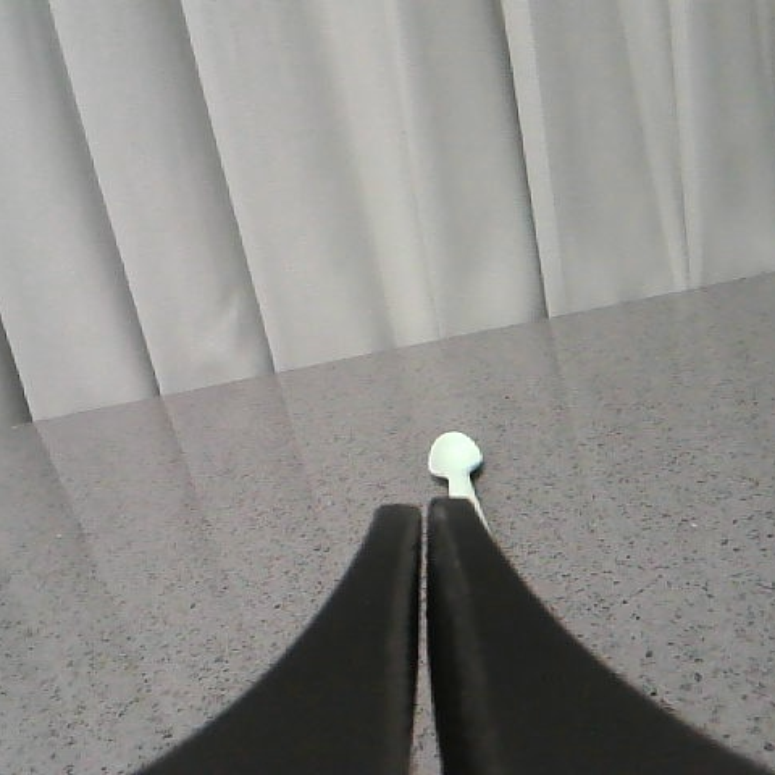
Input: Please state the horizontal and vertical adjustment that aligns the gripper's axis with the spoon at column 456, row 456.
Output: The gripper should go 3.0 centimetres right and 16.2 centimetres down.
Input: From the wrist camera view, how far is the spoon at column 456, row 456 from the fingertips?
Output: That's about 36.3 centimetres.
